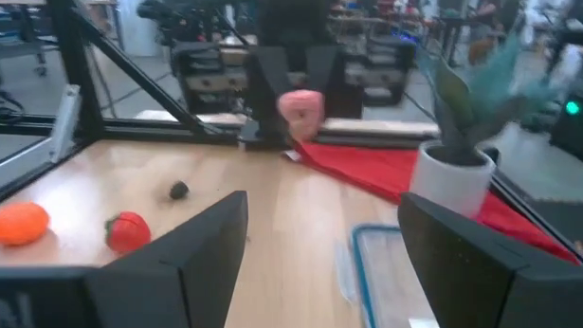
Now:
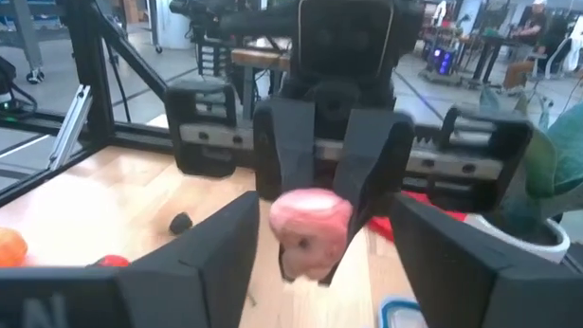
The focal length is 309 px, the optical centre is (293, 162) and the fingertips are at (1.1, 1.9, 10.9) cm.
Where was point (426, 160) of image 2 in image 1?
[356, 76]
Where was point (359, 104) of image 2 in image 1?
[313, 45]
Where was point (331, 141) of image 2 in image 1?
[299, 72]
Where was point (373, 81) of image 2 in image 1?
[319, 28]
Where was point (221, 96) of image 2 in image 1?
[213, 52]
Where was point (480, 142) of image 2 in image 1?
[389, 61]
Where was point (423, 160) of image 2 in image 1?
[355, 76]
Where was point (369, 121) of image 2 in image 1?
[320, 53]
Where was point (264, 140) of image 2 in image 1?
[255, 77]
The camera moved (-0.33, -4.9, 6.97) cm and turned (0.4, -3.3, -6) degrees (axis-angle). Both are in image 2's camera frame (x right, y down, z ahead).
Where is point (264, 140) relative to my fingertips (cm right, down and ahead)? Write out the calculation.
Match in image 1: (255, 77)
Lens distortion: small
With the camera's turn undone = (255, 77) rotated by (-0.4, 3.3, 6) degrees = (282, 77)
Shift in y = 77 − 140 = -63 px
Pixels from centre = 77 − 162 = -85 px
Depth = (focal length × move down − pixels from centre × move ahead) / shift = (309 × (-4.9) − (-85) × 6.97) / (-63) = (-1514.1 − (-592.45)) / (-63) = -921.65 / (-63) = 14.6 cm
Right of the camera = (x − centre x) × depth / focal length = (264 − 293) × 14.6 / 309 = -1.4 cm
Down from the camera = (y − centre y) × depth / focal length = (140 − 162) × 14.6 / 309 = -1.0 cm
From the fingertips = (right, down, depth) − fingertips = (-1.4, -1.0, 14.6) − (1.1, 1.9, 10.9) = (-2.5, -2.9, 3.7) cm
Is that point where the fingertips would close? no
